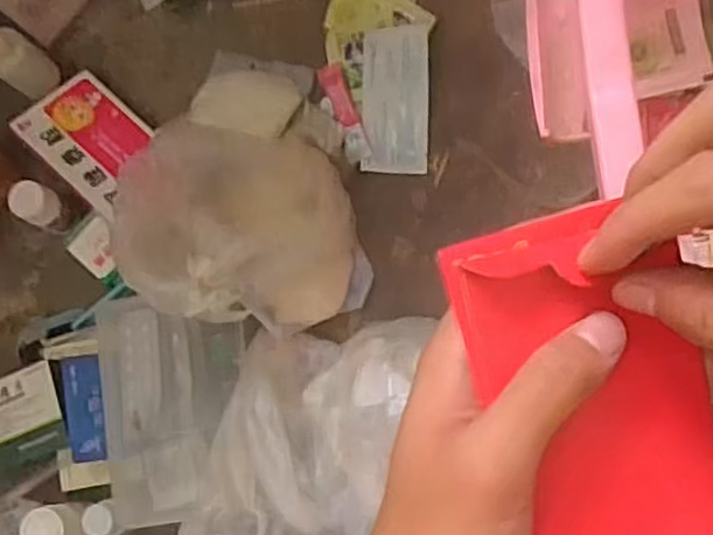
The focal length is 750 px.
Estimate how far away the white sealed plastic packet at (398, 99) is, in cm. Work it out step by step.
Opposite edges: (394, 26), (393, 174)
True size ≈ 11.9 cm
Size in pixels = √((394 - 393)² + (174 - 26)²) = 148 px
Depth = focal length · true size / size in pixels = 750 · 11.9 / 148 = 60.3 cm
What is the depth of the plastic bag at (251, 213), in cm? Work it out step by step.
Opposite edges: (111, 228), (357, 228)
True size ≈ 17.9 cm
Size in pixels = 357 - 111 = 246 px
Depth = focal length · true size / size in pixels = 750 · 17.9 / 246 = 54.6 cm
